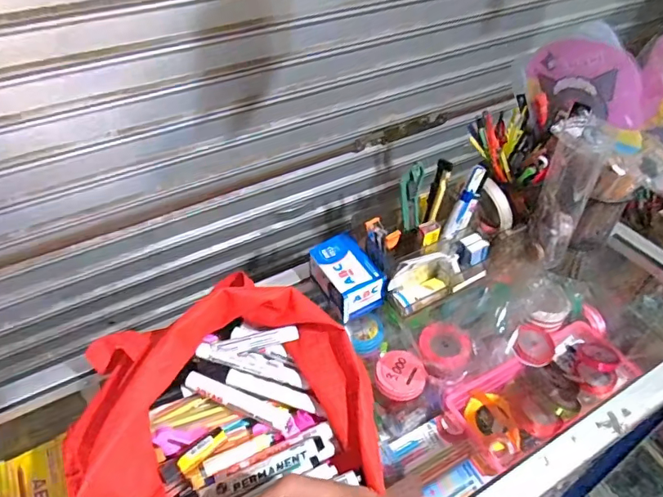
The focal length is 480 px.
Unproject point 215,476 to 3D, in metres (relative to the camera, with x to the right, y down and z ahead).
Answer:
(-0.102, 0.201, 0.421)

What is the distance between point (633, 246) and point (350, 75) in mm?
575

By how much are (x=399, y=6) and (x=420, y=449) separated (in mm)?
766

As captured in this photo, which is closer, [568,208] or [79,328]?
[568,208]

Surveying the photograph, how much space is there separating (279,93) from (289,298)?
1.714 feet

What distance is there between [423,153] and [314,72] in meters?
0.356

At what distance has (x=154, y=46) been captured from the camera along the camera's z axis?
2.278 feet

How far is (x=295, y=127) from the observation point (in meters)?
0.927

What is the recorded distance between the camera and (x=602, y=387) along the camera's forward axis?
2.394ft

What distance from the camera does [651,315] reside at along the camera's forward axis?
0.824 metres

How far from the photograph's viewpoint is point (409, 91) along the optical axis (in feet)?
3.328

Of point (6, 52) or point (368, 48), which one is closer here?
point (6, 52)

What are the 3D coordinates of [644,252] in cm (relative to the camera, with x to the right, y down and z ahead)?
(43.4, 0.6, 66.2)

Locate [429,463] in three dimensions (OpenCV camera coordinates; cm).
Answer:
(14.0, 30.7, 68.4)

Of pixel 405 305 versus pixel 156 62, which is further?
pixel 156 62

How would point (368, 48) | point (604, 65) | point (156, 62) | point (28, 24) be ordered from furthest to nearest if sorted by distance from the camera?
point (368, 48)
point (156, 62)
point (28, 24)
point (604, 65)

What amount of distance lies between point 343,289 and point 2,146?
0.548 meters

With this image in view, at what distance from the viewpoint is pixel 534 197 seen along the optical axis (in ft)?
1.998

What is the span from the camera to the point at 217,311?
1.439 ft

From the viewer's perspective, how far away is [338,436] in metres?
0.430

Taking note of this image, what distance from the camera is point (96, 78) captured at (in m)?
0.686

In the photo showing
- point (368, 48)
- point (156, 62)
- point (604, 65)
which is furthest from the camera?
point (368, 48)

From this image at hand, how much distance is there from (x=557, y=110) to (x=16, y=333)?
0.985m
